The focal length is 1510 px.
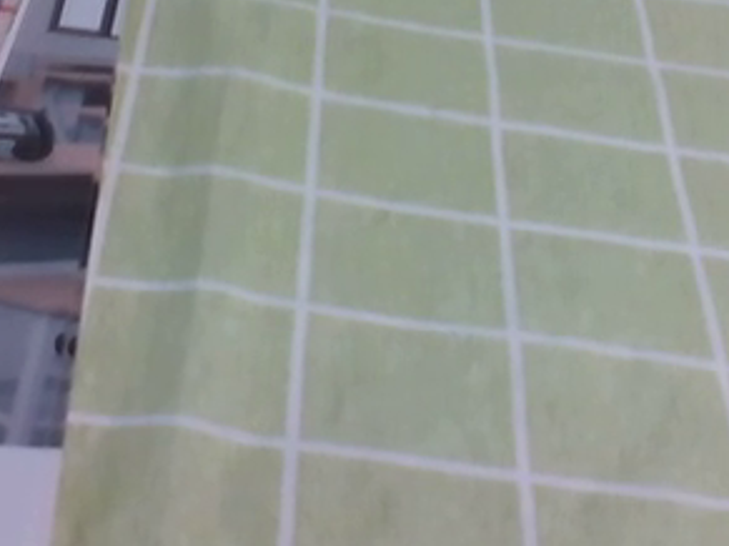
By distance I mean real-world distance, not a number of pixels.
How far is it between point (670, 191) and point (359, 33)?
0.335 ft

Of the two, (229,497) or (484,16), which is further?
(484,16)

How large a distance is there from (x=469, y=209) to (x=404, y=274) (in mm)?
35

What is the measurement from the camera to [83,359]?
0.328 m

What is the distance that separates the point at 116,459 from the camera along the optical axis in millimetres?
310

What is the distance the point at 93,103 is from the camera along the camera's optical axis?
375 millimetres

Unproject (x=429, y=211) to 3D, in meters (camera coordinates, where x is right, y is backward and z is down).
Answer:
(0.017, -0.396, -0.016)

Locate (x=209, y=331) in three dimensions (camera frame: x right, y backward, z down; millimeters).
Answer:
(-35, -344, 13)

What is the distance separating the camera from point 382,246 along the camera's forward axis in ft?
1.248

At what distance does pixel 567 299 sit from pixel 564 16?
0.446 ft

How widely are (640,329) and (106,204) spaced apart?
13.6 cm

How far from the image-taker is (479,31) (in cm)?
46.7

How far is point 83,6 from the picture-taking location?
40.5 cm

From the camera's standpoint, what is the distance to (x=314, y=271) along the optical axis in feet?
1.205

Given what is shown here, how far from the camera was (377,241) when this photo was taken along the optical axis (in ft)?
1.252

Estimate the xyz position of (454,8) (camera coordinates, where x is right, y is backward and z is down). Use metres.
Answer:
(0.028, -0.474, -0.083)

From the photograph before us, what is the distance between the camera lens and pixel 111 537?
0.974ft

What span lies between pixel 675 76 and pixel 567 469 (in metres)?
0.176

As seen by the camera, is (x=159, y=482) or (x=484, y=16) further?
(x=484, y=16)

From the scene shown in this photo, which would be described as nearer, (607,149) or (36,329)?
(36,329)

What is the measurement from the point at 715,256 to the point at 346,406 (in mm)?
127
